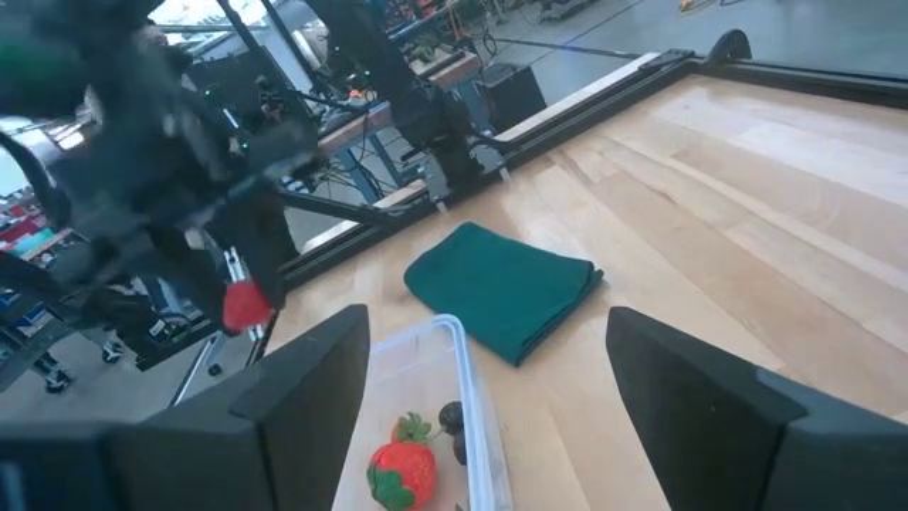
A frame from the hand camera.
**Where's the tub at (433, 405) relative to you, gripper frame, all three ways? Answer in inches. Answer in JSON. Use signs: + is left and up and forward.**
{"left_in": 1.1, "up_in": -7.7, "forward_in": 8.4}

